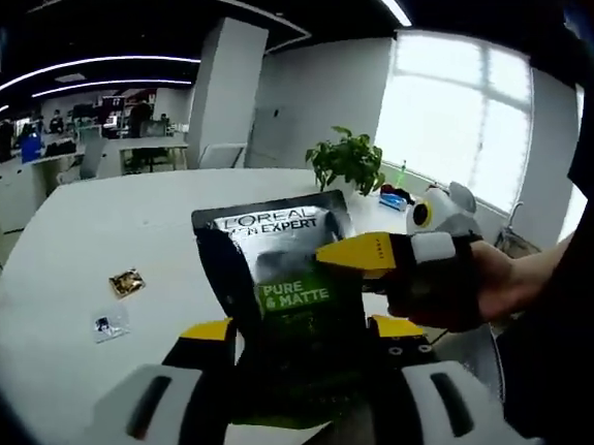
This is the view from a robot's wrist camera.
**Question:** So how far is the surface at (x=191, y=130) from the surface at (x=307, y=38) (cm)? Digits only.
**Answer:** 230.9

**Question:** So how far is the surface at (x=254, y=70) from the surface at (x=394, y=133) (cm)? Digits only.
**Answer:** 207.0

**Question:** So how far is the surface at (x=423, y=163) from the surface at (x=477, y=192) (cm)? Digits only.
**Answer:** 69.3

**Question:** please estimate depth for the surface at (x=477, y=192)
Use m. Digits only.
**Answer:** 1.619

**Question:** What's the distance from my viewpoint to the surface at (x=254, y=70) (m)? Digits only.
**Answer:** 2.493

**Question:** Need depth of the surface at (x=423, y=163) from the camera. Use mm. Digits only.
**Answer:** 2016

